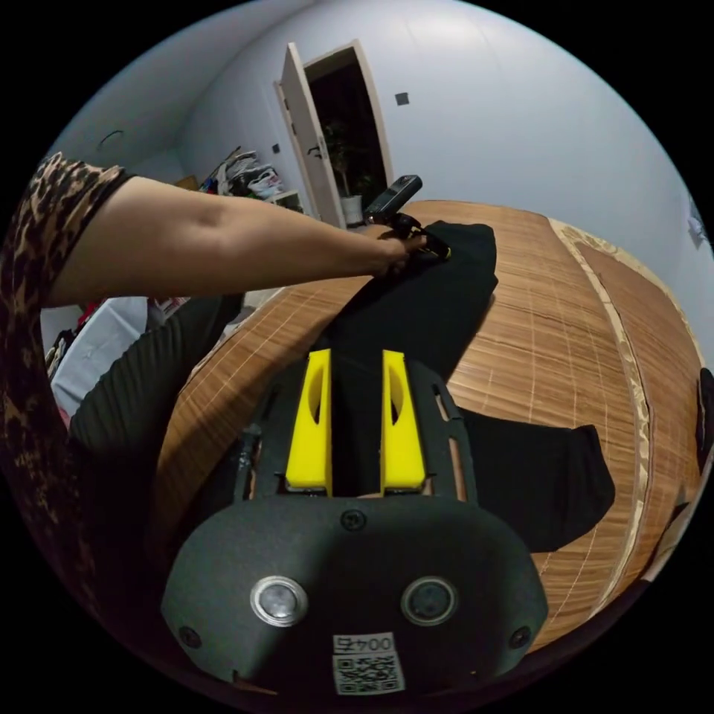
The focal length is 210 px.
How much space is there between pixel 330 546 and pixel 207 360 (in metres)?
0.560

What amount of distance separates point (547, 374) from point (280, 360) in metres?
0.455

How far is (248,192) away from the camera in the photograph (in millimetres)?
1721

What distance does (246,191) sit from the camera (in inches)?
67.31

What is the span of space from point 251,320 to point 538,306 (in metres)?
0.666

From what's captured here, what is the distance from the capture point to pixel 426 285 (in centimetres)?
36.5

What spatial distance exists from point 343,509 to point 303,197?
2.828 m

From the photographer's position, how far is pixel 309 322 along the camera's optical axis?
0.439 meters

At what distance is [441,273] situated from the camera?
384 millimetres

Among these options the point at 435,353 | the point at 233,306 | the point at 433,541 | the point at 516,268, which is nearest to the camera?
the point at 433,541

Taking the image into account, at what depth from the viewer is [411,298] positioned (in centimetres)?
35.0

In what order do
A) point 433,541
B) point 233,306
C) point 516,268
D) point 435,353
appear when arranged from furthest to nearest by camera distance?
1. point 233,306
2. point 516,268
3. point 435,353
4. point 433,541

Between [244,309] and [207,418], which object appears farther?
[244,309]

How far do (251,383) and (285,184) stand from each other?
8.863 ft

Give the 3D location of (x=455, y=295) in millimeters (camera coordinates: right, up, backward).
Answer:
(171, 120, -337)

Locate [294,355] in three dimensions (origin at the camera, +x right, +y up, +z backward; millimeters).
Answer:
(-123, 16, -384)

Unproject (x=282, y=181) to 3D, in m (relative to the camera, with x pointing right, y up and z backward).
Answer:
(-0.907, 2.161, -1.837)

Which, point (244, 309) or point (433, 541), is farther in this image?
point (244, 309)

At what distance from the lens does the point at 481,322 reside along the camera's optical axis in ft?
1.066

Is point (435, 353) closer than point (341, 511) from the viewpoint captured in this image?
No

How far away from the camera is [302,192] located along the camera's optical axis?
1907 millimetres

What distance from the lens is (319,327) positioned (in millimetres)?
418

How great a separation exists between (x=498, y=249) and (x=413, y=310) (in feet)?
1.396
